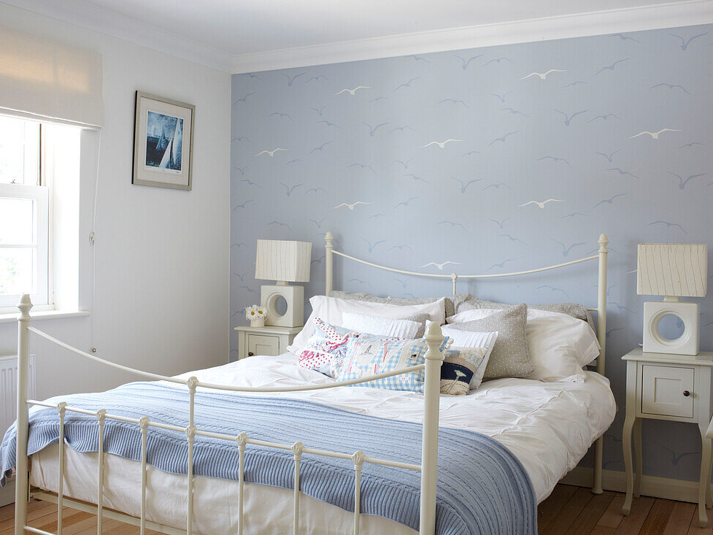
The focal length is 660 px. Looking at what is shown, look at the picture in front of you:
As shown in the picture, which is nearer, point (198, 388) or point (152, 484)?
point (152, 484)

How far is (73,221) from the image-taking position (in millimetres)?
3380

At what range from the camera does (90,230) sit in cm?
343

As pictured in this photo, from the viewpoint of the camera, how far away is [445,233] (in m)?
3.74

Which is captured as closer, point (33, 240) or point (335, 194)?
point (33, 240)

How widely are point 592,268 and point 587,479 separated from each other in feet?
3.53

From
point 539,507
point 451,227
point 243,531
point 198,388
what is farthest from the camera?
point 451,227

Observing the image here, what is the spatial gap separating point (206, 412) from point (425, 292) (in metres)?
1.88

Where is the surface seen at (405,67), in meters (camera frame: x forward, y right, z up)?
(3.84, 0.28, 1.16)

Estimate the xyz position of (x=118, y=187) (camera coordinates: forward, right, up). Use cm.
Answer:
(359, -129, 43)

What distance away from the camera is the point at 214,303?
4.29m

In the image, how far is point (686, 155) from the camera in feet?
10.6

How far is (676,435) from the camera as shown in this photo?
10.7 ft

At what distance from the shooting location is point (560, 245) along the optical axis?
347 cm

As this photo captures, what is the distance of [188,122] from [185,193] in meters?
0.43

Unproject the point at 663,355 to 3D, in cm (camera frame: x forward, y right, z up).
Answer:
(305, 140, -40)

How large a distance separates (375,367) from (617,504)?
142 cm

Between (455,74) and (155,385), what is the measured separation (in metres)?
2.33

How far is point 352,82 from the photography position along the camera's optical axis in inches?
157

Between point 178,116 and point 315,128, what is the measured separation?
32.4 inches

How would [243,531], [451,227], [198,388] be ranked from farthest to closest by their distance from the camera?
[451,227], [198,388], [243,531]

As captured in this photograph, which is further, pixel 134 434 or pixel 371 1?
pixel 371 1

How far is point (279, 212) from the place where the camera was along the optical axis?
13.9 feet
